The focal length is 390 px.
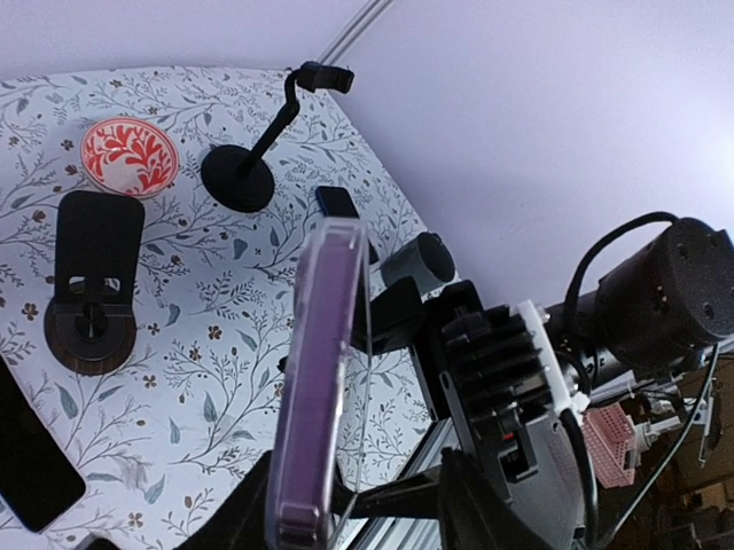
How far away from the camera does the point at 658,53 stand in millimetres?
492

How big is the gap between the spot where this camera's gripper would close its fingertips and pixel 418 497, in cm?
8.1

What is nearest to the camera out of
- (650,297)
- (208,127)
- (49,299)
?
(650,297)

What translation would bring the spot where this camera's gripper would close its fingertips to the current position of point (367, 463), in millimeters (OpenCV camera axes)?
(5, 188, 351)

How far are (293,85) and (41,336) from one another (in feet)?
1.22

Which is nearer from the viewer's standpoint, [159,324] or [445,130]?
[159,324]

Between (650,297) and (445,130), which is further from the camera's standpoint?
(445,130)

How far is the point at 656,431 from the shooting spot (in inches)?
42.59

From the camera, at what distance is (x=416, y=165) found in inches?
32.86

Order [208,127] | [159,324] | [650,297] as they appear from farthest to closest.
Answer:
[208,127] > [159,324] > [650,297]

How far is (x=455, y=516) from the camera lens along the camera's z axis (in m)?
0.07

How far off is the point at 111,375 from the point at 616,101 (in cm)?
85.4

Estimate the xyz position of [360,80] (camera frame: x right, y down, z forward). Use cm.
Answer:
(-0.6, -43.9, 83.7)

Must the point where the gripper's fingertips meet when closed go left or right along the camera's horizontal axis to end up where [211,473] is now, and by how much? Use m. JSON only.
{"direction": "left", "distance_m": 0.145}

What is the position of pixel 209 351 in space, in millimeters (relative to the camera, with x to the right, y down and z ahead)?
(-162, 86, 384)

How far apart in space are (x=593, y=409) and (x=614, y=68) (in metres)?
0.76

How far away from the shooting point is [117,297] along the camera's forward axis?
27.5cm

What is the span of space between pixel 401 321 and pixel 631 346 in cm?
11.3

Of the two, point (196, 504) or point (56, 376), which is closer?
point (56, 376)

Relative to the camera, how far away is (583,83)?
595mm

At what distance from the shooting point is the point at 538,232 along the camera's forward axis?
0.74 metres

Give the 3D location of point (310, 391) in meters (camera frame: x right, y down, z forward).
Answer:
(-0.009, 0.020, 0.063)

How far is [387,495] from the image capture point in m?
0.16

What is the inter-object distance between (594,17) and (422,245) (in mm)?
553

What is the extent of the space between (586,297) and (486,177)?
23.99 inches

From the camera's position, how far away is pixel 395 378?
0.55m

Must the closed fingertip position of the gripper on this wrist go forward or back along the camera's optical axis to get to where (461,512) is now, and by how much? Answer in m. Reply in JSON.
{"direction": "back", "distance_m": 0.023}
